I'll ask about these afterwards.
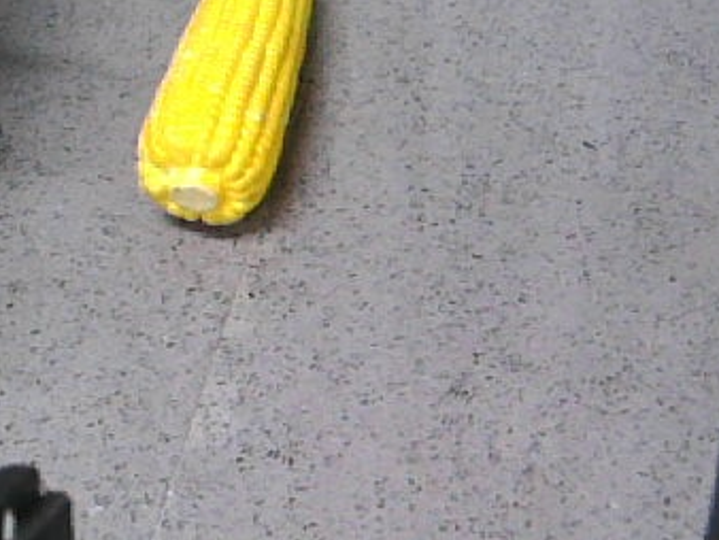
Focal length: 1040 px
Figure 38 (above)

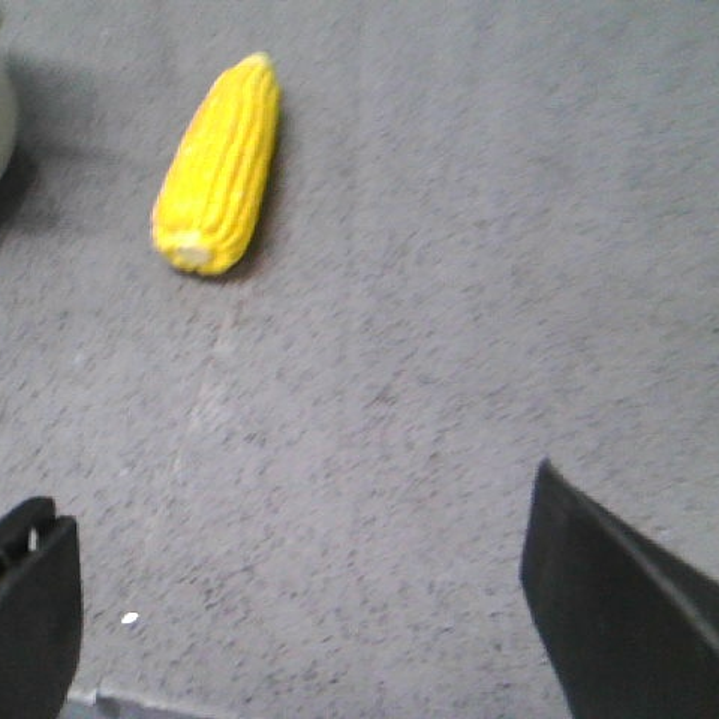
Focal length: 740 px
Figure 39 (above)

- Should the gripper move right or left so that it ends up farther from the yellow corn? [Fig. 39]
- right
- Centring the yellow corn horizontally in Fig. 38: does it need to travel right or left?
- right
